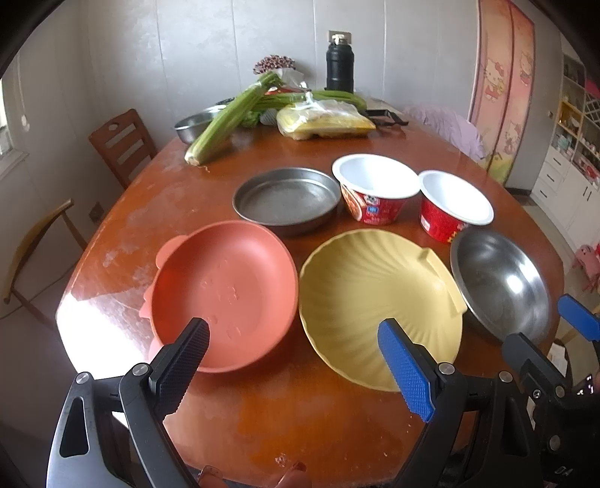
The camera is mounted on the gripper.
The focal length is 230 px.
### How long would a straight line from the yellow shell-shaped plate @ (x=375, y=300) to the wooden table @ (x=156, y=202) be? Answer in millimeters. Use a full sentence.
In the real scene, the yellow shell-shaped plate @ (x=375, y=300) and the wooden table @ (x=156, y=202) are separated by 368 millimeters, point to point.

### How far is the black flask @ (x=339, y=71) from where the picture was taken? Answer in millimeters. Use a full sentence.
From where the picture was taken, the black flask @ (x=339, y=71) is about 609 millimeters away.

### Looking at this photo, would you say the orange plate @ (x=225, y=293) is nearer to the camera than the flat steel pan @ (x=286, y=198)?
yep

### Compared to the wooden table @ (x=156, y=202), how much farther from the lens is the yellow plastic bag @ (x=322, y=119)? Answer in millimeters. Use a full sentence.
With the wooden table @ (x=156, y=202) set to zero depth, the yellow plastic bag @ (x=322, y=119) sits at 94 millimeters.

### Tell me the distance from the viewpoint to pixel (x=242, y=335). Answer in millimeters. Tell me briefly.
Pixel (x=242, y=335) sits 178 millimeters from the camera.

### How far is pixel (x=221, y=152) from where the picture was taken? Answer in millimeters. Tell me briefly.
The picture puts pixel (x=221, y=152) at a depth of 451 millimeters.

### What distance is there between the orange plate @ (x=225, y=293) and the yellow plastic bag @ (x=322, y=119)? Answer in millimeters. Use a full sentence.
The real-world distance between the orange plate @ (x=225, y=293) and the yellow plastic bag @ (x=322, y=119) is approximately 419 millimeters.

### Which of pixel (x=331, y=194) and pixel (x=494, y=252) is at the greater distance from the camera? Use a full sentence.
Given pixel (x=331, y=194) and pixel (x=494, y=252), the farther one from the lens is pixel (x=331, y=194).

